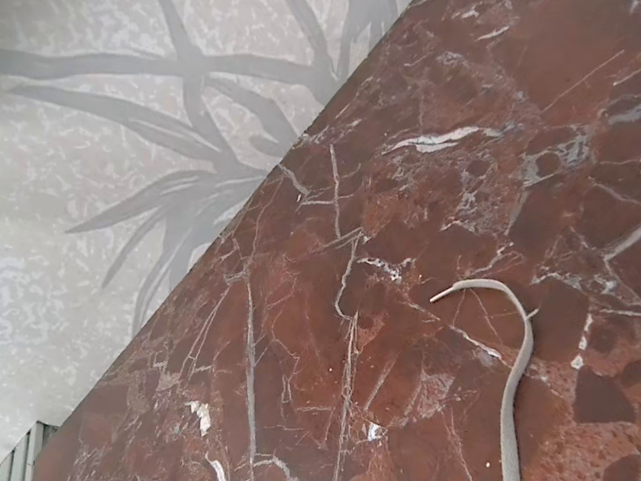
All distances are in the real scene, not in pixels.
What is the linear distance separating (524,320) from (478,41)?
288 mm

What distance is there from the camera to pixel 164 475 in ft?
1.393

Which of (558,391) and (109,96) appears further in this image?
(109,96)

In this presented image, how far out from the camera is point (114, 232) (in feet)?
2.150

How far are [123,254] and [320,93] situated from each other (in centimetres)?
30.0

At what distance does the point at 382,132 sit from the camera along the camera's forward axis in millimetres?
498

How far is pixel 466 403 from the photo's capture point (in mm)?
269

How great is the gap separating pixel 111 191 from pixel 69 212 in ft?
0.165

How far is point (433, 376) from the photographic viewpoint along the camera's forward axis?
294 millimetres

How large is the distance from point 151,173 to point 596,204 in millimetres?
503

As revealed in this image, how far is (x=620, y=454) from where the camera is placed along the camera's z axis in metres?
0.203

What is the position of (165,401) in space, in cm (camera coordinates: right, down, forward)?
(-14.0, 14.0, 49.4)

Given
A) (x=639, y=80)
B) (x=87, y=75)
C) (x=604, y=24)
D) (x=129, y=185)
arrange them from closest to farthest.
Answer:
(x=639, y=80) → (x=604, y=24) → (x=87, y=75) → (x=129, y=185)

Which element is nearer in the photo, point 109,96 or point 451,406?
point 451,406

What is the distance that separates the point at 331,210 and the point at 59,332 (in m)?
0.395

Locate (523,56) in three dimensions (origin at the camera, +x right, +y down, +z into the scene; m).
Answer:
(0.157, -0.131, 0.411)

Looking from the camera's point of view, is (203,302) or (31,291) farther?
(31,291)

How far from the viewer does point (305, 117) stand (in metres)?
0.686

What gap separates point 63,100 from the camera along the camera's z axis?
598 millimetres

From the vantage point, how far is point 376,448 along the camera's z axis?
0.292 meters

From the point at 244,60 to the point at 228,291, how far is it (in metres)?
0.265

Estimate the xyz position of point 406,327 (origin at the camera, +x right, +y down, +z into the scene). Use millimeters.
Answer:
(55, 52, 331)

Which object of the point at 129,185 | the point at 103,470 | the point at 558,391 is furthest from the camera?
the point at 129,185
